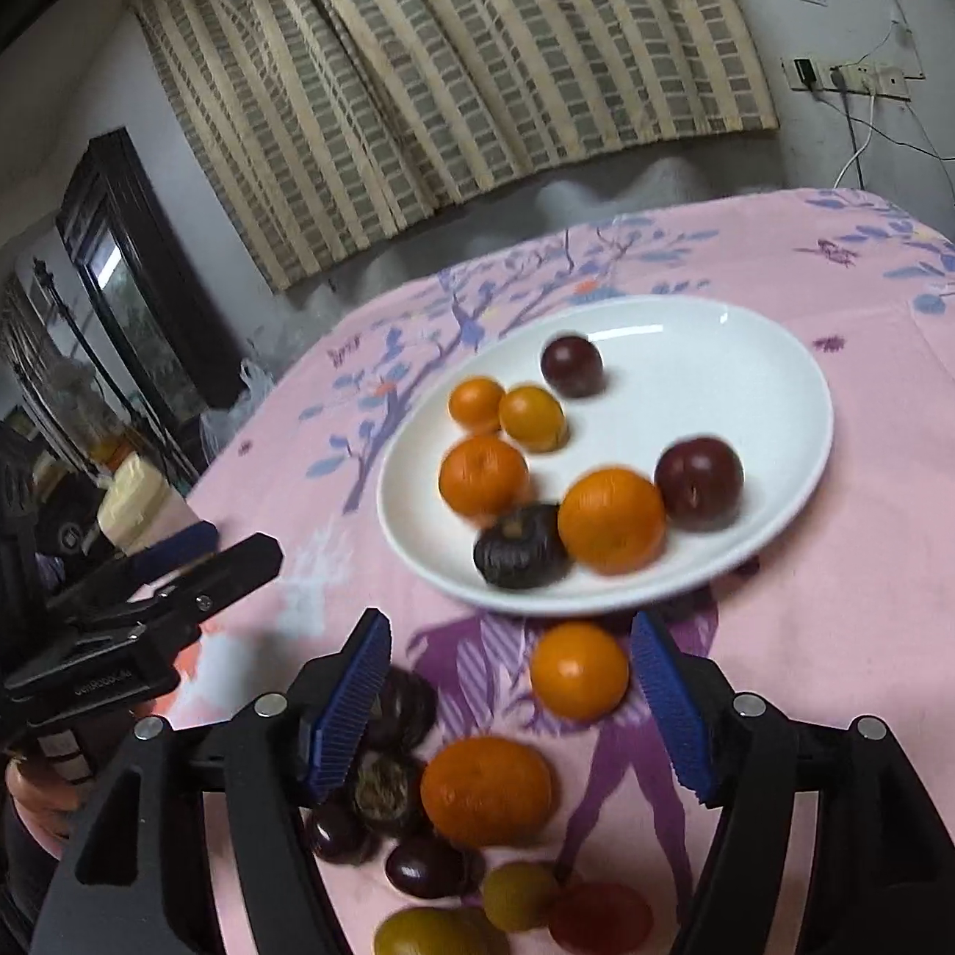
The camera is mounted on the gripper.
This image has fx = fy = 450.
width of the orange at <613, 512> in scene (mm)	42
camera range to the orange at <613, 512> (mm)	170
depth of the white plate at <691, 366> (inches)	10
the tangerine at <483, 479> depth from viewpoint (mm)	220
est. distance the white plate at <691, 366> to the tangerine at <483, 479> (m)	0.16
